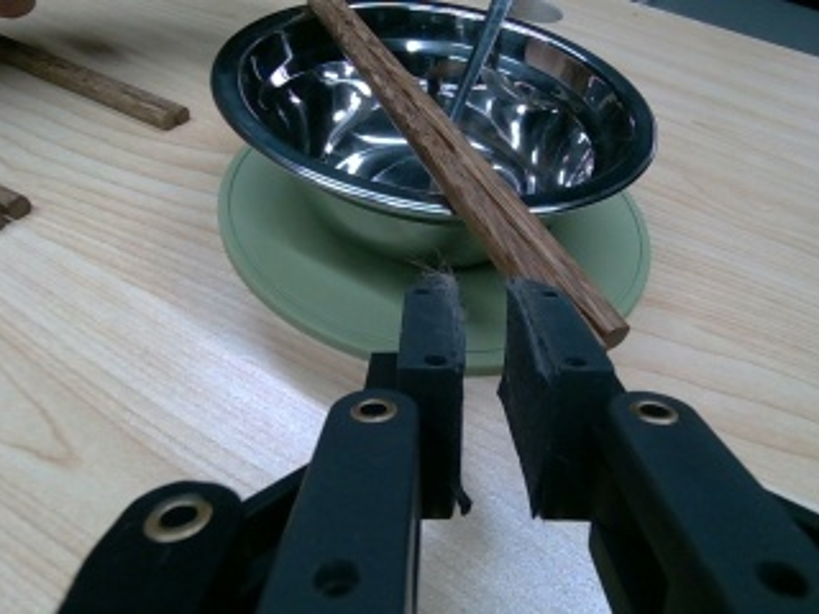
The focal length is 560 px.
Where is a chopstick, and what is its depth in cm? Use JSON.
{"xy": [528, 254], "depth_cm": 9.9}
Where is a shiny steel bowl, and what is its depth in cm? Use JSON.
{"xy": [556, 121], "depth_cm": 20.8}
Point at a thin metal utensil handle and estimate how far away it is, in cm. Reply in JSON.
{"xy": [474, 70], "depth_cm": 21.1}
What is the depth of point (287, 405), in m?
0.149
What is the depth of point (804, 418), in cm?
17.0
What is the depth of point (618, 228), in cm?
21.4
